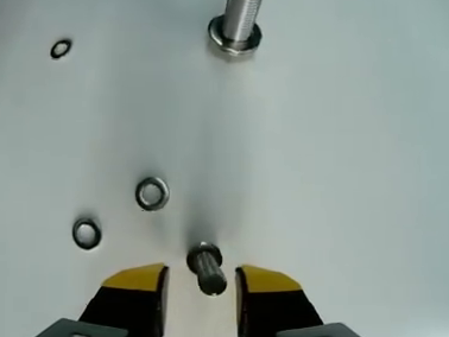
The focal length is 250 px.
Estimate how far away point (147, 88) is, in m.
0.16
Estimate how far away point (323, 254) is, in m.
0.13
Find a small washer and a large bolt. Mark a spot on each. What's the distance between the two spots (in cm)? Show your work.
Small washer: pixel (151, 194), depth ≈ 14.1 cm
Large bolt: pixel (233, 31), depth ≈ 13.9 cm
Offset across the image ≈ 10.9 cm
Depth offset = 14.1 - 13.9 = 0.2 cm
Straight-line distance = sqrt(offset across the image^2 + depth offset^2) = sqrt(10.9^2 + 0.2^2) = 10.9 cm
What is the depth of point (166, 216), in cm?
13.8
